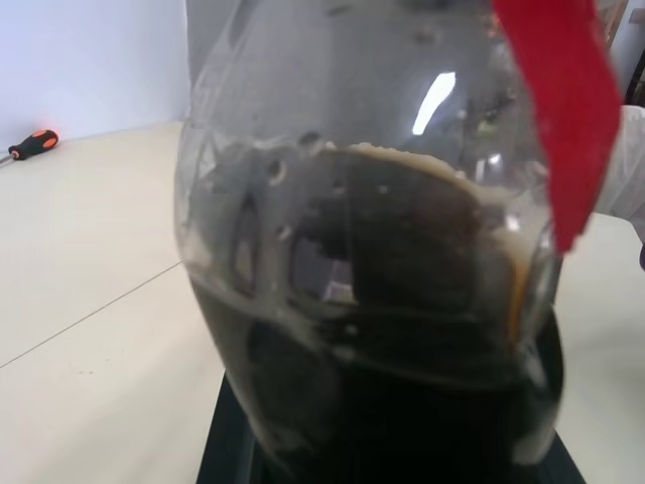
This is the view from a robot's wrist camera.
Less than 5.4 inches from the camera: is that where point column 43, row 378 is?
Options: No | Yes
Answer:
No
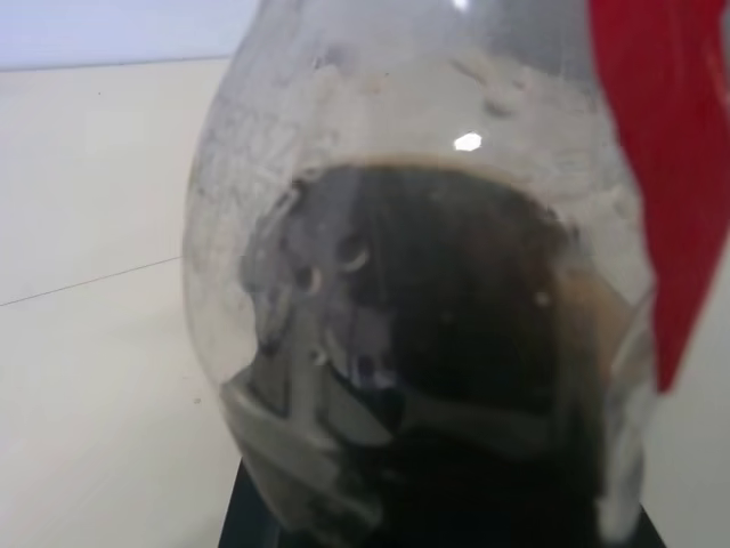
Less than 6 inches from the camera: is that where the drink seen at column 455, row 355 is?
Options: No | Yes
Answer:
Yes
